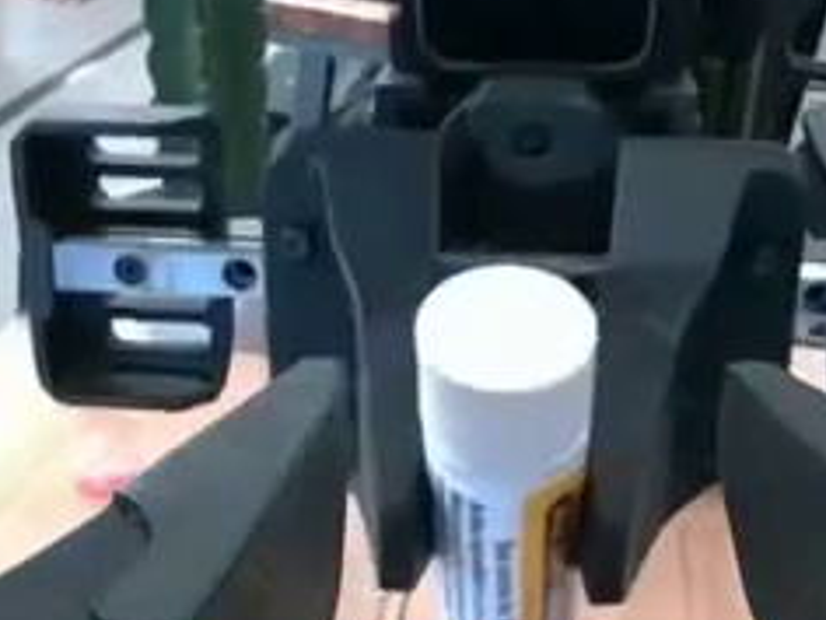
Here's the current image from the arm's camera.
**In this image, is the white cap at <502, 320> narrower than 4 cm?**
yes

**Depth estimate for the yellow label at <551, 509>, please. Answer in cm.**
Approximately 13.3 cm.

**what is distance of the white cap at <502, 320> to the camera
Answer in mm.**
Approximately 126 mm.

